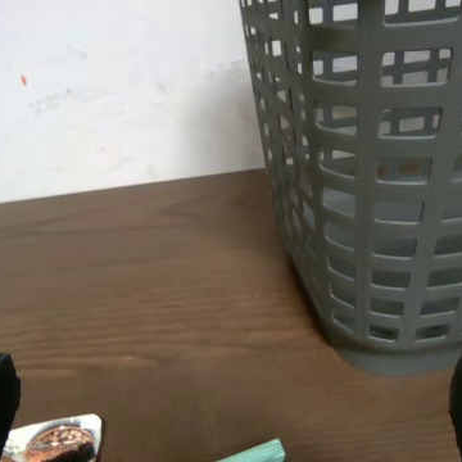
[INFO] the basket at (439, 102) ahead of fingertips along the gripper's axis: 102 mm
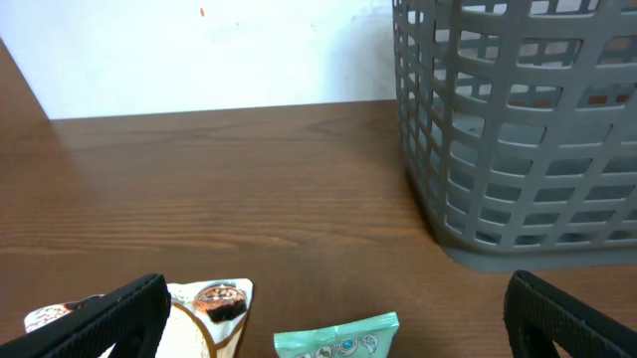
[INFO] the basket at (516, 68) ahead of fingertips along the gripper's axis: 97 mm
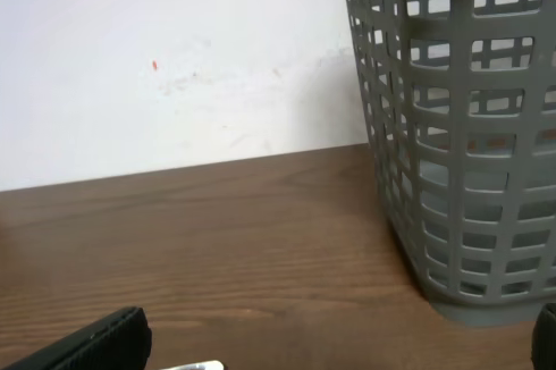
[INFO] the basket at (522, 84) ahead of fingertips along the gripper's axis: 102 mm
